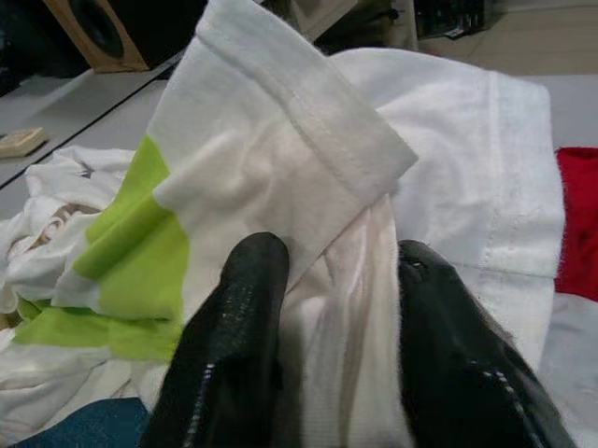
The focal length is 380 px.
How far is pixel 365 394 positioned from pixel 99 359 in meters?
0.191

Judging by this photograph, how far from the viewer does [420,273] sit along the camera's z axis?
7.5cm

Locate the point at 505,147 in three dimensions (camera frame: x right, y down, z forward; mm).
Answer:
(59, -23, 111)

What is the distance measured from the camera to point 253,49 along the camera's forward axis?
0.344 feet

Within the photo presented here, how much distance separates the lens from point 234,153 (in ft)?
0.371

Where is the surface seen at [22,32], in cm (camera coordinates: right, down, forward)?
(-62.4, -43.5, 85.4)

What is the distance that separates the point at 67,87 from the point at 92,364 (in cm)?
80.4

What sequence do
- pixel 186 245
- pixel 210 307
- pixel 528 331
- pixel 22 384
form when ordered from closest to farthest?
pixel 210 307
pixel 528 331
pixel 186 245
pixel 22 384

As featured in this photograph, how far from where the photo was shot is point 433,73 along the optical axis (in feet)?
0.395

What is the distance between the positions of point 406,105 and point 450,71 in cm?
2.2

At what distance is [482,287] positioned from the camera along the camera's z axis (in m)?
0.100

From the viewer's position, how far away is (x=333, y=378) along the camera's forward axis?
7.4 centimetres

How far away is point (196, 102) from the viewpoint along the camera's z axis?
4.68 inches

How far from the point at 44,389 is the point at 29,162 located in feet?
1.482

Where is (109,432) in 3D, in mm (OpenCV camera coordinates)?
(-80, 86, 159)

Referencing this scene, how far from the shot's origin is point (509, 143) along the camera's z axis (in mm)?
112

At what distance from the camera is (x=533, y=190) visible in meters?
0.103

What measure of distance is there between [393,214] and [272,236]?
0.032 metres

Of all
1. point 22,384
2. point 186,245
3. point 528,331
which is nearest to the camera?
point 528,331

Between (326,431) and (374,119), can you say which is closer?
(326,431)

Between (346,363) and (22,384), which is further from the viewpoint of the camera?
(22,384)

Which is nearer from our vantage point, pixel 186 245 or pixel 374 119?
pixel 374 119
